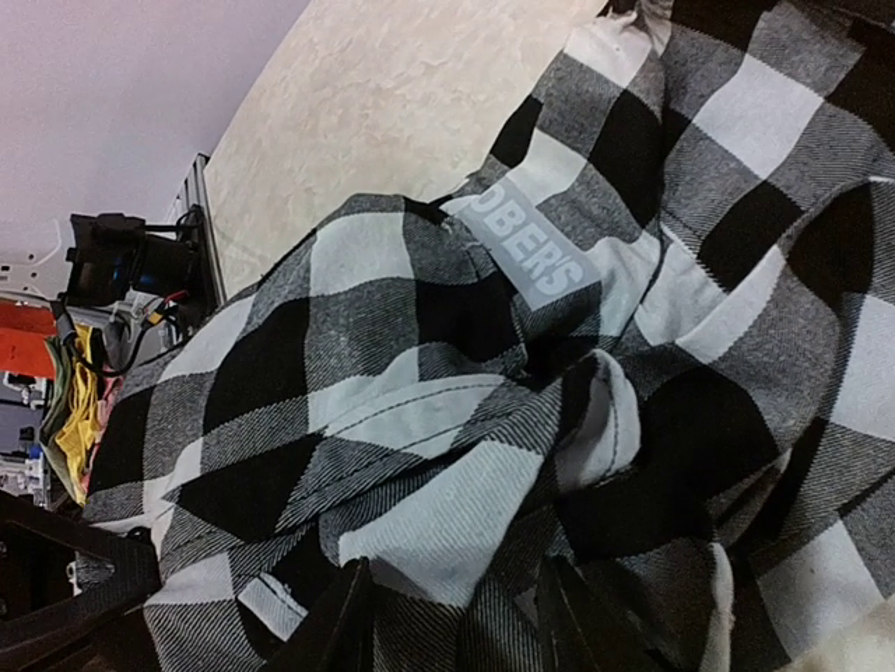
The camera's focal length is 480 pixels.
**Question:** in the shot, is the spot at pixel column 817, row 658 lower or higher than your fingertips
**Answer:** lower

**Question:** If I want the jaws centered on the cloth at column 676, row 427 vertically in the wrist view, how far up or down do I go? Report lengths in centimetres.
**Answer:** up by 1.6

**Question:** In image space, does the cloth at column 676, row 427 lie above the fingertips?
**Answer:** yes

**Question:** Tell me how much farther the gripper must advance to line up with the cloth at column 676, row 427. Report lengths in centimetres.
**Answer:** 3.1

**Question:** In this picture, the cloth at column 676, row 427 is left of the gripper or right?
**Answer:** right

